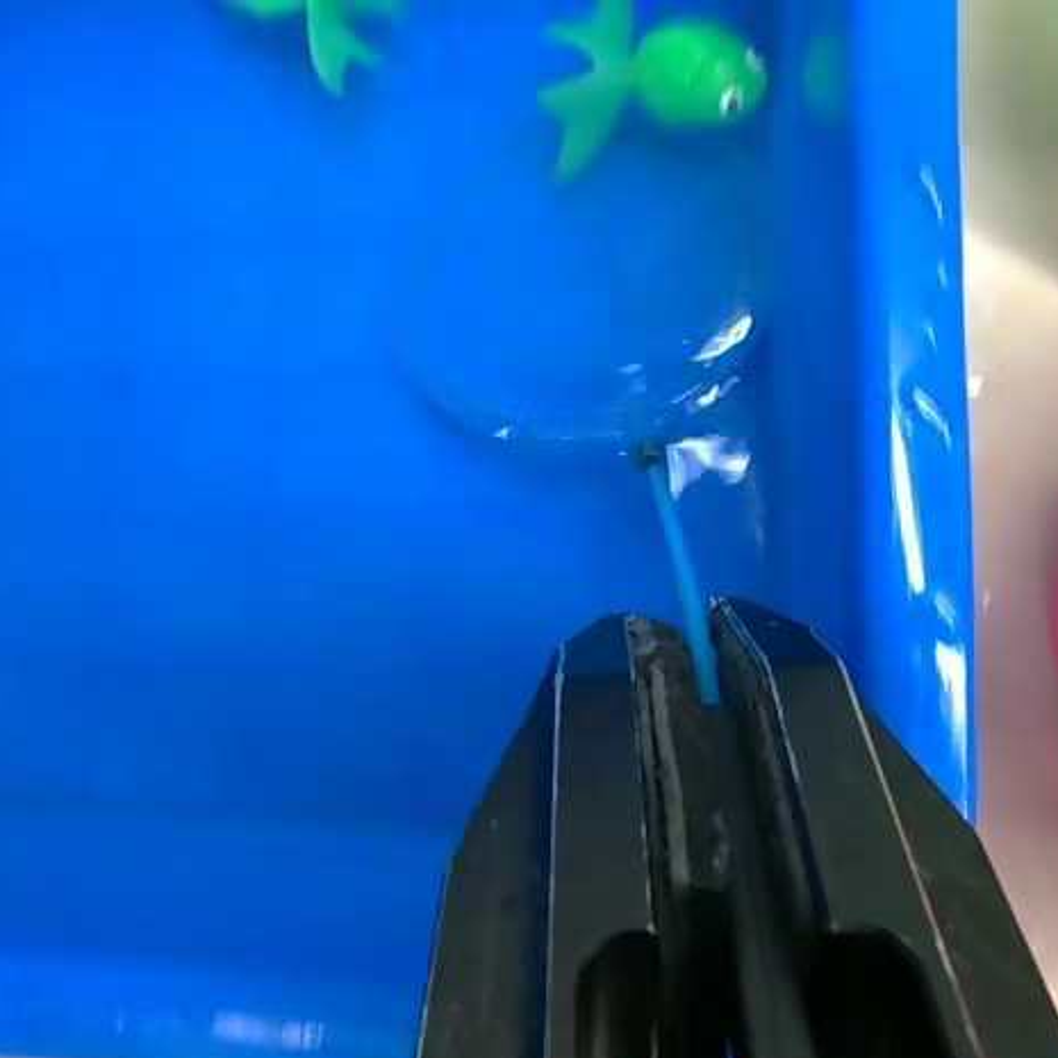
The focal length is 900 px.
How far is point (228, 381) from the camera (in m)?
0.16
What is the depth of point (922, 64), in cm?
9.8
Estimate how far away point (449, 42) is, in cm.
16.1
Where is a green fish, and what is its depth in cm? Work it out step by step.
Location: (681, 69)
Endpoints: (540, 103), (739, 38)
Span in the image = √((739 - 540)² + (103 - 38)²) = 209 px
Physical span ≈ 3.6 cm
Depth = focal length × physical span / span in the image = 900 × 3.6 / 209 = 15.5 cm
